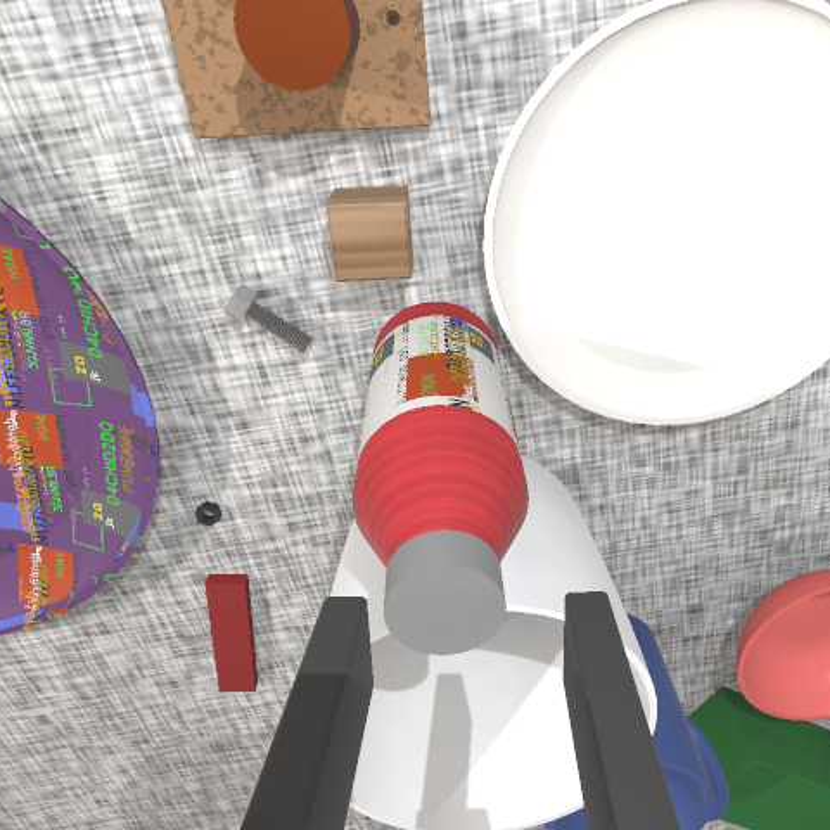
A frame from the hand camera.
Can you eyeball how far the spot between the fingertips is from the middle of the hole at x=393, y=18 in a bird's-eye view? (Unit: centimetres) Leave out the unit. 10.4
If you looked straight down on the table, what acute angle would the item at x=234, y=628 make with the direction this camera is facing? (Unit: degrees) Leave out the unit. 2
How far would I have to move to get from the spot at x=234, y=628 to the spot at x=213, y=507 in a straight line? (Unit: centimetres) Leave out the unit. 7.3
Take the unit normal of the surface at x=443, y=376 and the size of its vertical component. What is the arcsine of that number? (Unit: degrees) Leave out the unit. 0
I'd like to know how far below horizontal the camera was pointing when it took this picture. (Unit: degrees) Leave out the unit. 60
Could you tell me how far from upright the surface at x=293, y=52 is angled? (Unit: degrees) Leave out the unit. 90
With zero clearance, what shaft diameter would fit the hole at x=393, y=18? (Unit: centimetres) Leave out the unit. 0.4
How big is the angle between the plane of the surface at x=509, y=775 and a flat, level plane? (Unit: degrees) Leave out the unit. 88
